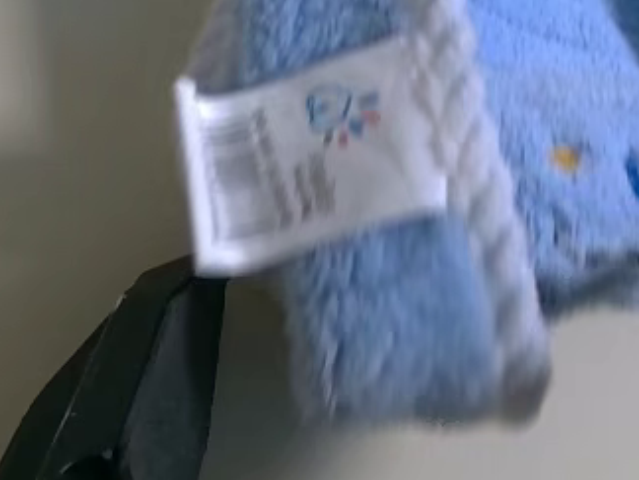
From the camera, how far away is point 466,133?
98 mm

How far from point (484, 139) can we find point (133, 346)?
1.95 inches

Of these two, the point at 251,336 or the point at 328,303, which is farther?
the point at 251,336

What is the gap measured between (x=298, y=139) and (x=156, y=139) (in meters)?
0.04

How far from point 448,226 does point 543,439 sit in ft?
0.27

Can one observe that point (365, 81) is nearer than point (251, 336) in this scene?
Yes

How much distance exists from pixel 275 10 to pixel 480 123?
3.2cm

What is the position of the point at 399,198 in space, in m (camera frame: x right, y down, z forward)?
(0.010, -0.005, 0.095)

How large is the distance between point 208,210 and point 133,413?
2.6cm

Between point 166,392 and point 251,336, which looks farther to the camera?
point 251,336

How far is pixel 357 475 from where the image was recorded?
0.14m

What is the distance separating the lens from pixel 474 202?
9.6cm

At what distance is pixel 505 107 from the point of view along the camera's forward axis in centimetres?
11.8

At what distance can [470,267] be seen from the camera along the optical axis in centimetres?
9.6

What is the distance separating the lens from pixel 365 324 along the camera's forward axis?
0.09 m

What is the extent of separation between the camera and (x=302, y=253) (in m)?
0.10

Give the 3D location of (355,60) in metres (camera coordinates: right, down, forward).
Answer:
(0.005, -0.024, 0.102)

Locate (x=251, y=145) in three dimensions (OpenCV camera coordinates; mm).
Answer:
(-8, -12, 101)

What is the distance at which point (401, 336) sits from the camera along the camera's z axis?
94 mm

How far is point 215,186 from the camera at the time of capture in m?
0.10
